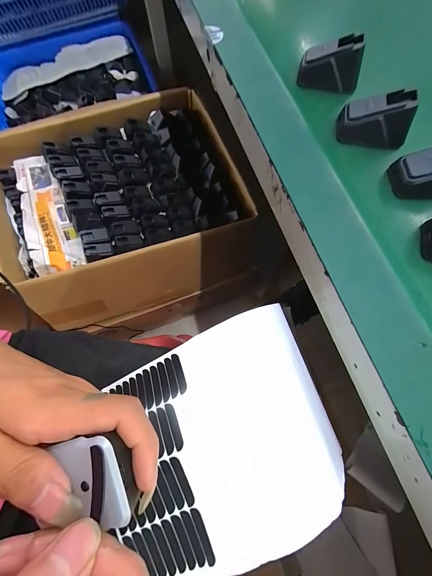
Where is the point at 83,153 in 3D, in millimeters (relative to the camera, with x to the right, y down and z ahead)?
(-339, -343, 639)

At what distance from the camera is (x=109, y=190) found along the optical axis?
0.623 metres

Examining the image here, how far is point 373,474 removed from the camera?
763 millimetres

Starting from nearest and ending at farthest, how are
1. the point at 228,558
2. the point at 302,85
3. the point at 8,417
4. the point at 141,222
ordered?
the point at 8,417 < the point at 228,558 < the point at 302,85 < the point at 141,222

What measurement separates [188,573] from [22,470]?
6.43 inches

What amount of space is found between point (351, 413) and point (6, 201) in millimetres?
1180

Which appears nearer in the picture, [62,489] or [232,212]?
[62,489]

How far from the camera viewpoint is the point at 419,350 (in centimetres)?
19.8

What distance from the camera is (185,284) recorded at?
0.690 m

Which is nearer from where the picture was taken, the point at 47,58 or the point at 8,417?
the point at 8,417

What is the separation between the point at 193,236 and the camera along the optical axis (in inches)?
23.46

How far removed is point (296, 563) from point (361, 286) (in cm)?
93.3

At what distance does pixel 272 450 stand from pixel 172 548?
4.21 inches

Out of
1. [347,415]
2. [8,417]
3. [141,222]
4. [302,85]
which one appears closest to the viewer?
[8,417]

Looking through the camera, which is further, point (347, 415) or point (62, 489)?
point (347, 415)

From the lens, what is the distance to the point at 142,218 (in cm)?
59.9

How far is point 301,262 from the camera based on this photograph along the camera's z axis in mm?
269

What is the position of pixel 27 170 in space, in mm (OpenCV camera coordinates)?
(-492, -307, 650)

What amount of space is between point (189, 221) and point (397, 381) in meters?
0.533

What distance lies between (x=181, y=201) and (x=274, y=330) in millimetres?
484

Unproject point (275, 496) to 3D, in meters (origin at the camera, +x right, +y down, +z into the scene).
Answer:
(0.047, 0.163, 0.195)

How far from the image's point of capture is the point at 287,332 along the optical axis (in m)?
0.267

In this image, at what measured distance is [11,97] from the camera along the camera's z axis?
962 millimetres
